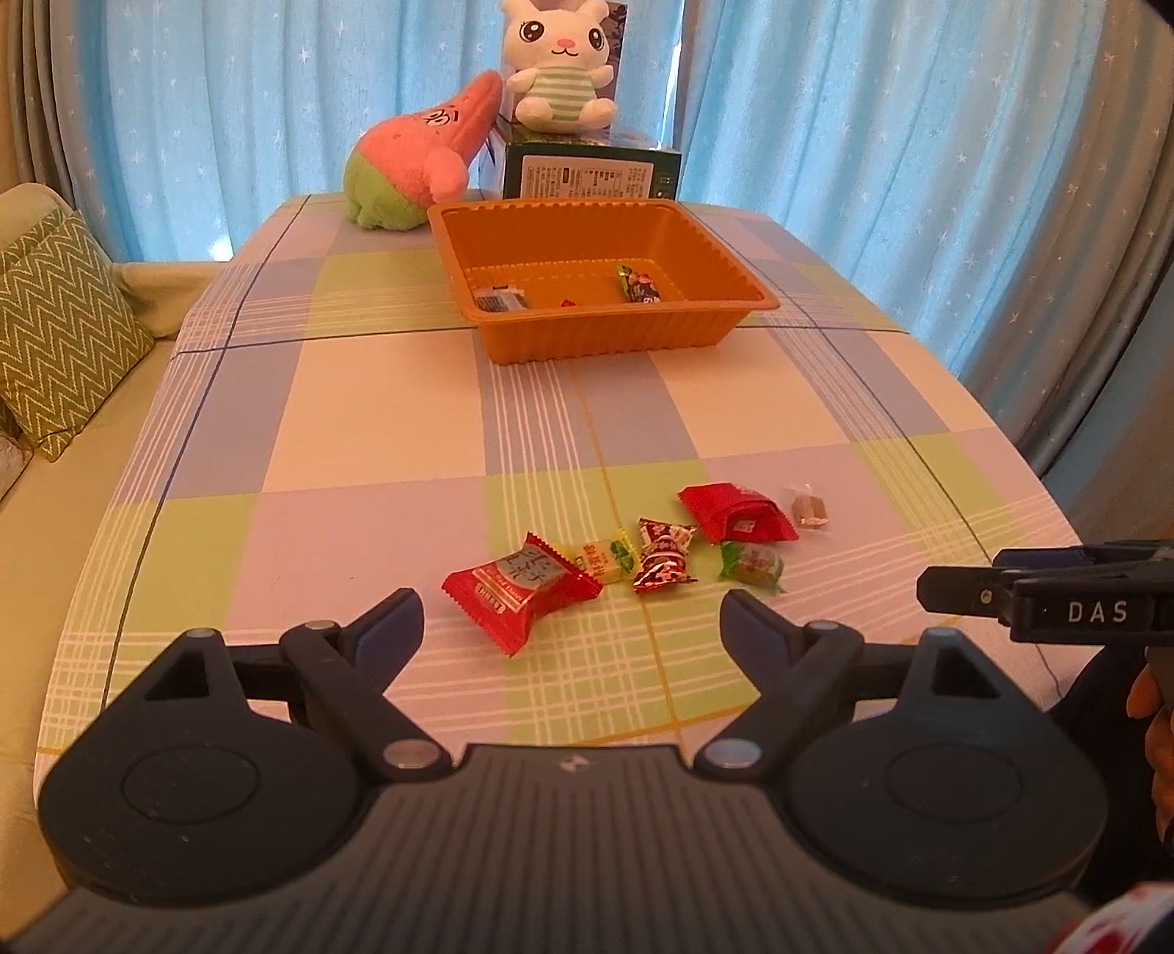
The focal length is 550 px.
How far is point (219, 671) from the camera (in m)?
0.070
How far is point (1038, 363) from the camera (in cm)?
94.1
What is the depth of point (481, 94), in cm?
55.8
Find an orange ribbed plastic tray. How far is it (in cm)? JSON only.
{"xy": [540, 246], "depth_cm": 52.4}
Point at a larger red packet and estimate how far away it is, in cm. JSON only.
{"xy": [727, 511], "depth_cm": 30.6}
